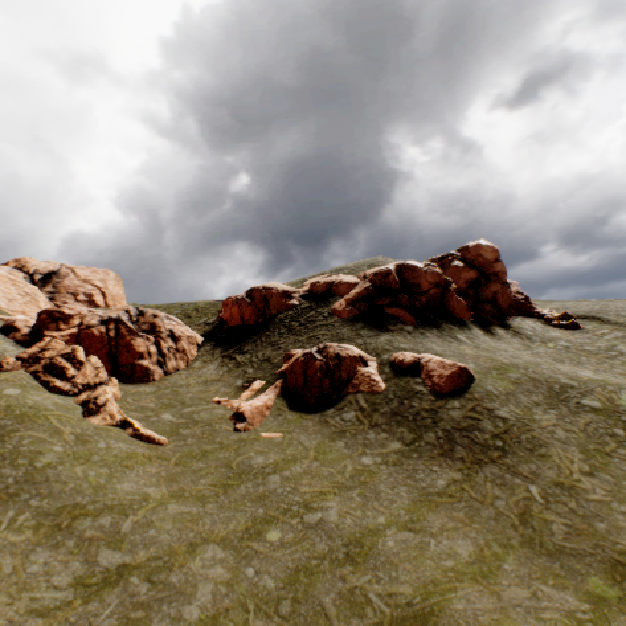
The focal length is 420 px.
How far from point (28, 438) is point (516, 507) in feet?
70.1

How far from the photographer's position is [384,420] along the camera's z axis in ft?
79.0

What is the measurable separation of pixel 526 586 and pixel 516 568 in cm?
76

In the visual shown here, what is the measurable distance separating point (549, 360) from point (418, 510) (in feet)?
63.9

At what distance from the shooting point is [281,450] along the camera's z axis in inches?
887

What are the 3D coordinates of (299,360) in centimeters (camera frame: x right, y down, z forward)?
(-96, 335, 2941)

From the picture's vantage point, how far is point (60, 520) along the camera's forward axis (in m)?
15.6

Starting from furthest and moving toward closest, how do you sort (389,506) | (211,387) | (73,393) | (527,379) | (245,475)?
(211,387) → (527,379) → (73,393) → (245,475) → (389,506)

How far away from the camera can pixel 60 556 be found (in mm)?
14272

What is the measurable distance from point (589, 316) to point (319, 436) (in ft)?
178

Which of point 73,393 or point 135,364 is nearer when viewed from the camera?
point 73,393

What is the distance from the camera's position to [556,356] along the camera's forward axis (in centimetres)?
3313

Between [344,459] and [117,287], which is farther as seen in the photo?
[117,287]

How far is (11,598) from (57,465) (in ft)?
20.1

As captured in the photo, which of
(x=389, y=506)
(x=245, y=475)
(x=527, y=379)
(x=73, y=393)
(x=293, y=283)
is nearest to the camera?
(x=389, y=506)

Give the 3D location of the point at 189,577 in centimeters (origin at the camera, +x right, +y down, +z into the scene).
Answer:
(-419, 899, 1432)

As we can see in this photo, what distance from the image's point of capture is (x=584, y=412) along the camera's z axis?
23774 mm

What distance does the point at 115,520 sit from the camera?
53.1 feet

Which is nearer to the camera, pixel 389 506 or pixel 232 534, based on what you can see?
pixel 232 534

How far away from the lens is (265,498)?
1863 cm

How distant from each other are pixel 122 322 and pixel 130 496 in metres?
18.0

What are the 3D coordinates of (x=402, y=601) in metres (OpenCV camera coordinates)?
(2.83, 9.15, 13.57)

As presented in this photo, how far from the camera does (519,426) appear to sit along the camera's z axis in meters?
22.1
